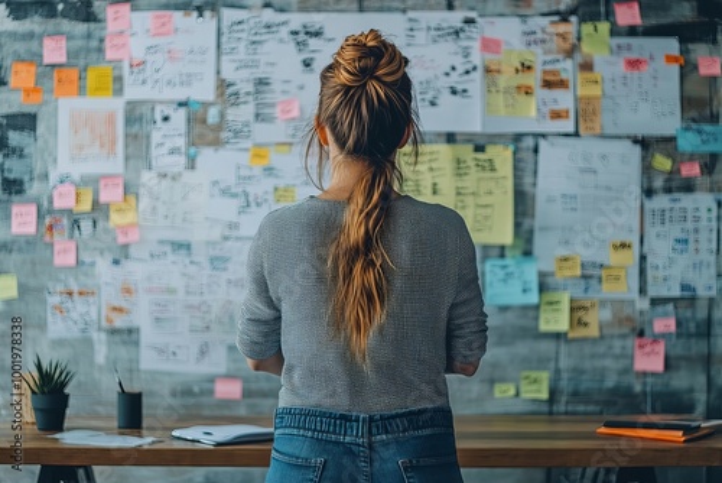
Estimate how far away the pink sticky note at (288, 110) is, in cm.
376.2
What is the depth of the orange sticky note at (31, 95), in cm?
380.1
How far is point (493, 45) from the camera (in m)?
3.762
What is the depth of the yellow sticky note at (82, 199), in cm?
378.3
